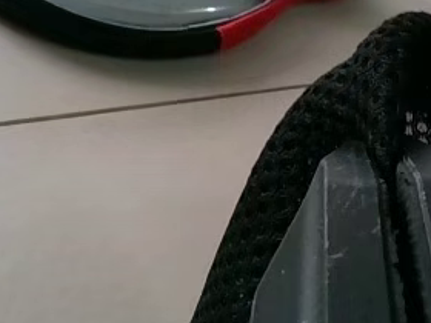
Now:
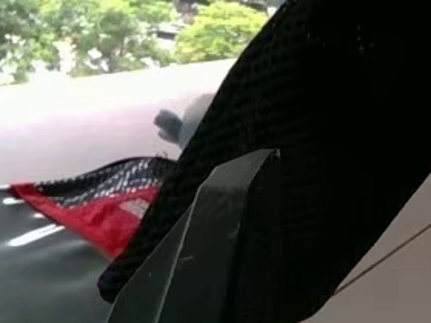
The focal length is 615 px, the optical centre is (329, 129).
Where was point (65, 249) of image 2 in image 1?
out of view
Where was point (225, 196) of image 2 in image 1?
on the gripper
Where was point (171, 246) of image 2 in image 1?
on the gripper
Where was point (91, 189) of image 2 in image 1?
out of view
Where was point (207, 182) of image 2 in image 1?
on the gripper
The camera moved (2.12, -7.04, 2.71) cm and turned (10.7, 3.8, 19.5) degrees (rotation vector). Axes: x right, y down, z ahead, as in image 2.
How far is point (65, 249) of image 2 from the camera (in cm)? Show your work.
Same point in image 1: out of view, so can't triangulate
Estimated depth ≈ 32.6 cm
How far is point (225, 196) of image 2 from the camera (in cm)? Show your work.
Same point in image 1: it moves with the camera, so can't triangulate
Estimated depth ≈ 7.8 cm
